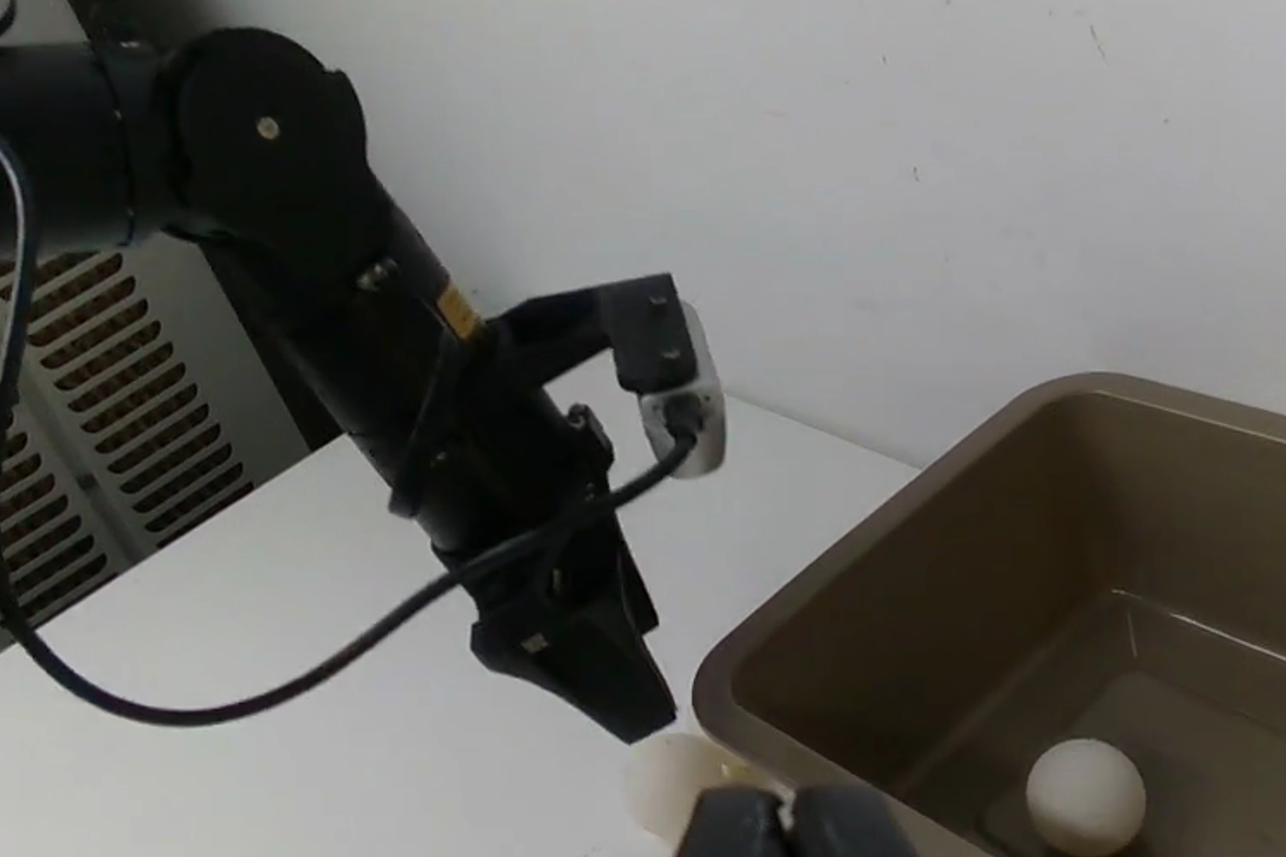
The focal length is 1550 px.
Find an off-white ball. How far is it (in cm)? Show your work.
Position in the image: (1084, 787)
Edge pixels: (1027, 798), (1144, 798)
Size in the image = 1144 - 1027 = 117 px
True size ≈ 3.9 cm
Depth = focal length × true size / size in the image = 1550 × 3.9 / 117 = 51.7 cm
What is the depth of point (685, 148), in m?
0.78
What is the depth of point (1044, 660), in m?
0.65
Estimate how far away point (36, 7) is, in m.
1.12
